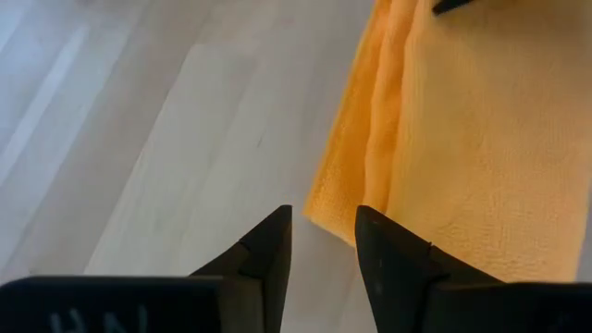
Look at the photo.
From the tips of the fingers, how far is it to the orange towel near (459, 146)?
7.6 cm
